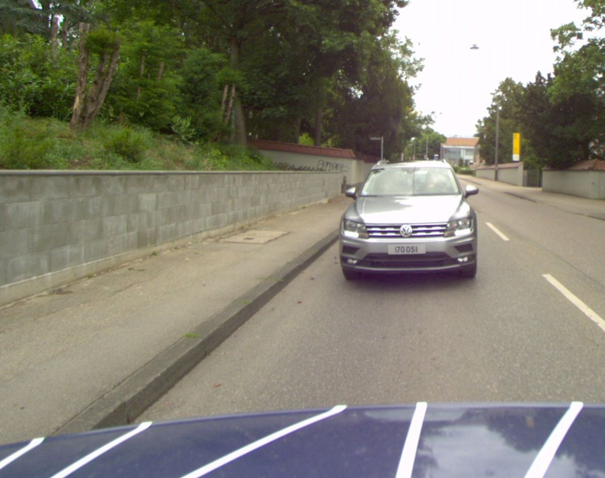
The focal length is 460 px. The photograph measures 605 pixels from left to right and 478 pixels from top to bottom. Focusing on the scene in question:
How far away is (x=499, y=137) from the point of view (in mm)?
54276

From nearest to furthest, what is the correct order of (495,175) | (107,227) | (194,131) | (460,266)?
1. (460,266)
2. (107,227)
3. (194,131)
4. (495,175)

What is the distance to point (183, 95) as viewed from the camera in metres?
13.9

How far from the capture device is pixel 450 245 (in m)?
5.49

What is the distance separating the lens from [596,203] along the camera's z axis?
18365 mm

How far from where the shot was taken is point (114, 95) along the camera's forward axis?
11977mm

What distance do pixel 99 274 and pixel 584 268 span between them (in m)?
6.73

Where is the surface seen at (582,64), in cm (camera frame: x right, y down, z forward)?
(1305, -803, 1832)

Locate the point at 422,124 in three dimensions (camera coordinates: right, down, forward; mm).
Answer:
(9839, -9227, 35658)

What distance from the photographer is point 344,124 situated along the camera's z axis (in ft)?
86.1

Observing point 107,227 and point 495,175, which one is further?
point 495,175

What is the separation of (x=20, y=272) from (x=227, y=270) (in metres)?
2.48

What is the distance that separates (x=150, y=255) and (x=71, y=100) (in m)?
4.55

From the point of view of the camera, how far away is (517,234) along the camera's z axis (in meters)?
9.83

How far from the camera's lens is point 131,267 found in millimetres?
7099

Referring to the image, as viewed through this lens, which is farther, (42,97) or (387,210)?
(42,97)

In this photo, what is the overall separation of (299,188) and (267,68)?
24.3 ft

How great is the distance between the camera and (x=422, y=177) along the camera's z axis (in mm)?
6923

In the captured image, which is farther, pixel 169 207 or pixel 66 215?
pixel 169 207

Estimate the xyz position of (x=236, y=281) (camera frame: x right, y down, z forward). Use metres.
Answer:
(-0.77, 0.53, 6.69)

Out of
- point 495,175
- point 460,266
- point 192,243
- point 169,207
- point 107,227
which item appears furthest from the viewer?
point 495,175

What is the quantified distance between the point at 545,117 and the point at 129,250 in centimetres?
2336

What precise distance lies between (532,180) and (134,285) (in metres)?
39.5
